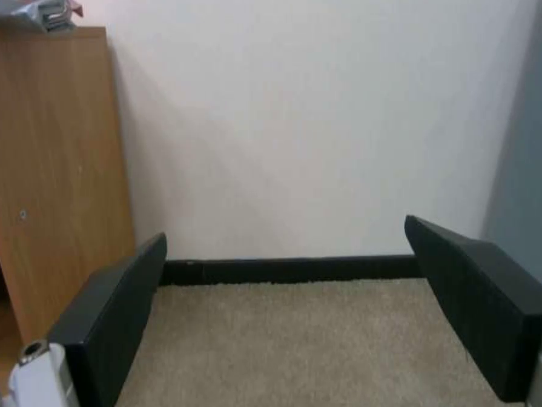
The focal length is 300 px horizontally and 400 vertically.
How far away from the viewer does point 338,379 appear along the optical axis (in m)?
0.548

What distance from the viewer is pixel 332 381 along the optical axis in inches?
21.38

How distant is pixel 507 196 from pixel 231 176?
610 mm

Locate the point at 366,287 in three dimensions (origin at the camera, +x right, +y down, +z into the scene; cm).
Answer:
(22.9, 15.3, 71.5)

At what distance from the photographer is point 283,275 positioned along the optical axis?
716 mm

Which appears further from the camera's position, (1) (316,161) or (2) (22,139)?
(1) (316,161)

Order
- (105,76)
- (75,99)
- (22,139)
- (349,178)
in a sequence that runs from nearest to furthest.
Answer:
1. (22,139)
2. (75,99)
3. (105,76)
4. (349,178)

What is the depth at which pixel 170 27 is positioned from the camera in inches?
21.44

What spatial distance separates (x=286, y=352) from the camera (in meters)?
0.587

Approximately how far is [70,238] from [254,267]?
1.274 ft

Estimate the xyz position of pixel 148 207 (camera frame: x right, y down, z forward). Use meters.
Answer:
(-0.279, 0.006, 0.662)

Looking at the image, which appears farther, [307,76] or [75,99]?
[307,76]

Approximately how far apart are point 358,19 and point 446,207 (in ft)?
1.229

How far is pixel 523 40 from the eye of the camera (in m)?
0.562

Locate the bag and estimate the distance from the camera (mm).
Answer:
(22, 5), 301 mm

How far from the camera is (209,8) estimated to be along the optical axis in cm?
53.6

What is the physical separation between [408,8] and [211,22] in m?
0.363

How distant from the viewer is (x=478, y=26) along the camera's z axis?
1.817 feet
